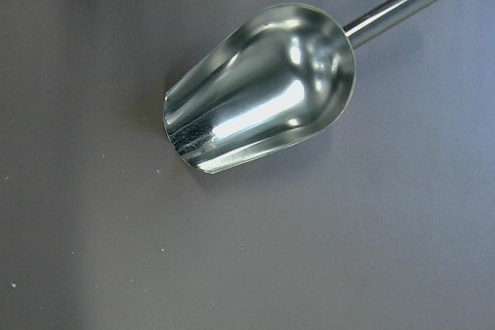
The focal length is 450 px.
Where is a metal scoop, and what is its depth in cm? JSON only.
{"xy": [263, 88], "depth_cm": 33.6}
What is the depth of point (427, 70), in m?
0.376
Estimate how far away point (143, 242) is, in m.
0.356
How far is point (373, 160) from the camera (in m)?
0.374
